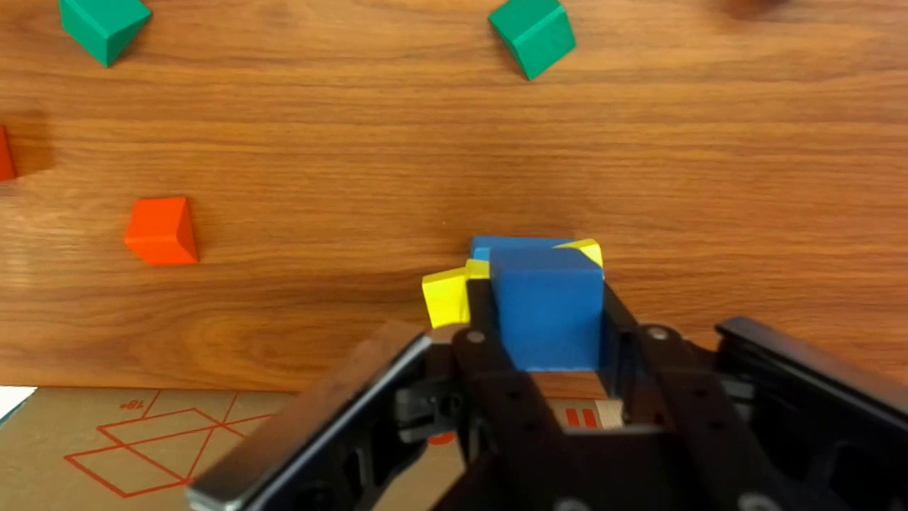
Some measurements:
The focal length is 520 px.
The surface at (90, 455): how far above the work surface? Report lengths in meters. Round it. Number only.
0.04
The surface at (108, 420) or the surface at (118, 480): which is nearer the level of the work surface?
surface at (108, 420)
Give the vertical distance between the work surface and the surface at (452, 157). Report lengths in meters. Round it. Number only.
0.00
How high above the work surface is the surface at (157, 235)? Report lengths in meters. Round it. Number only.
0.02
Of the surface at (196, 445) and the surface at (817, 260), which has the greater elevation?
surface at (196, 445)
